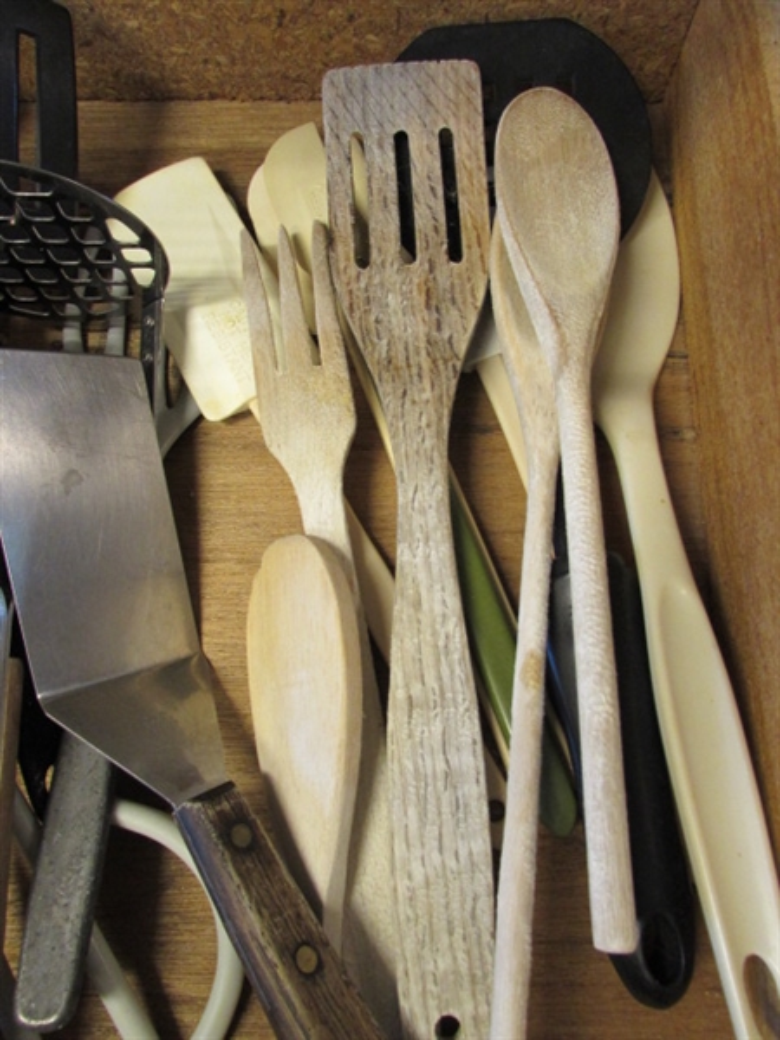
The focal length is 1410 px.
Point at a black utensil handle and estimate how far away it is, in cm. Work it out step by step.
Position in the image: (642, 789)
Edge pixels: (607, 557), (676, 1001)
Span in pixels = √((676 - 607)² + (1001 - 557)²) = 449 px
True span ≈ 12.9 cm
Distance = focal length × true span / span in pixels = 1410 × 12.9 / 449 = 40.5 cm
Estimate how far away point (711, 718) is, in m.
0.415
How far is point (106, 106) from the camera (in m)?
0.514
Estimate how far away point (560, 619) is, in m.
0.422
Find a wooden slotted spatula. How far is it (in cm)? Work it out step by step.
Position in the image: (420, 396)
Edge pixels: (399, 70), (448, 1033)
Span in pixels = √((448 - 399)² + (1033 - 70)²) = 964 px
True span ≈ 30.6 cm
Distance = focal length × true span / span in pixels = 1410 × 30.6 / 964 = 44.8 cm
